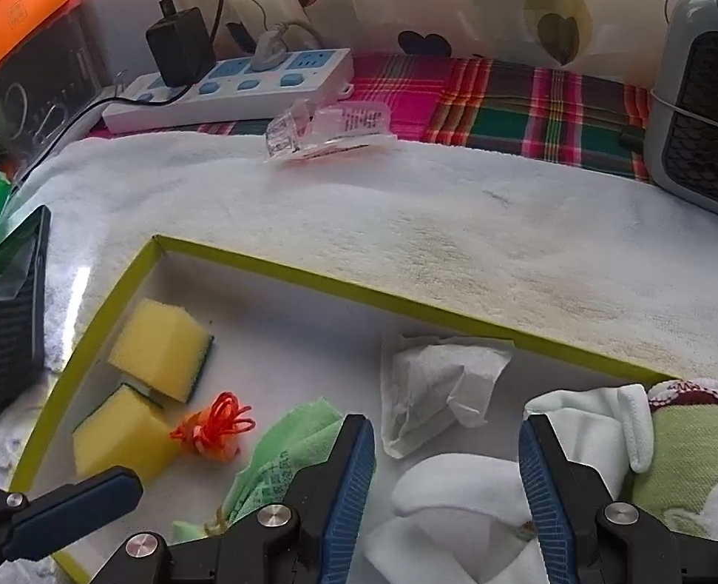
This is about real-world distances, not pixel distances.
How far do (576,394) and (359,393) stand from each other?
0.083 meters

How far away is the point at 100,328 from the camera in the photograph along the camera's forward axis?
0.191 m

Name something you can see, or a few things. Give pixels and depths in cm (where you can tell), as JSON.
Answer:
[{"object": "white towel", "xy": [666, 276], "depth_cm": 18.8}, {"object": "plastic wrapper", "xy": [327, 128], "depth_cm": 28.8}, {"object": "power strip", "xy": [231, 87], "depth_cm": 34.3}, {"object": "rubber band", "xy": [219, 523]}, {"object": "green rolled towel", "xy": [688, 468], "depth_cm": 9.5}]

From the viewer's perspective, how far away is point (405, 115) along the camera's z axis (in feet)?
1.022

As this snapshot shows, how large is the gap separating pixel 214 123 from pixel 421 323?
0.284 m

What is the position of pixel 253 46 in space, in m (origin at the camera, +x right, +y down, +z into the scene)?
(-0.117, -0.247, 0.407)

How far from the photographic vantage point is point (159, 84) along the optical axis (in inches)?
15.24

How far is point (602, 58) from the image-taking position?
0.961 feet

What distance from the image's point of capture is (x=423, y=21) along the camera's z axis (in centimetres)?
33.0

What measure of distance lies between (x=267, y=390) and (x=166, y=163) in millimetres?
215

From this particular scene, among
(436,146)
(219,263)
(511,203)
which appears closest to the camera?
(219,263)

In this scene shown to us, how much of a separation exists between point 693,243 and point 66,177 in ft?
1.539

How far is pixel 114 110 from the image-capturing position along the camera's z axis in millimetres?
383

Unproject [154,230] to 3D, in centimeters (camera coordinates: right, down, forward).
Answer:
(-12.7, -3.8, 26.1)

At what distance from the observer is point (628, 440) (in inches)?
4.26

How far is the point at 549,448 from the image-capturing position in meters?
0.093

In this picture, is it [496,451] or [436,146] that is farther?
[436,146]

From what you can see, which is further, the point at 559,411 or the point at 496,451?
the point at 496,451
